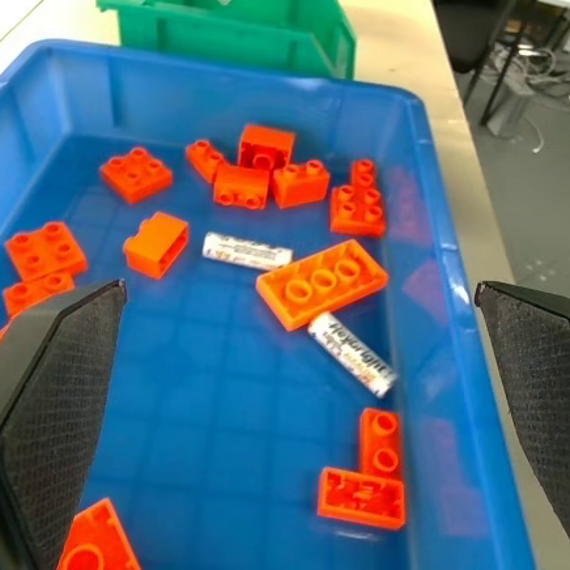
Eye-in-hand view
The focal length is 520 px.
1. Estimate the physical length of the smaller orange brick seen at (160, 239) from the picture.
Best guess, 1.3 inches.
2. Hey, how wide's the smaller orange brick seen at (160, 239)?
I'd put it at 0.9 inches.
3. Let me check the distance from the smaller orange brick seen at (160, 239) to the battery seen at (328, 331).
~3.7 inches
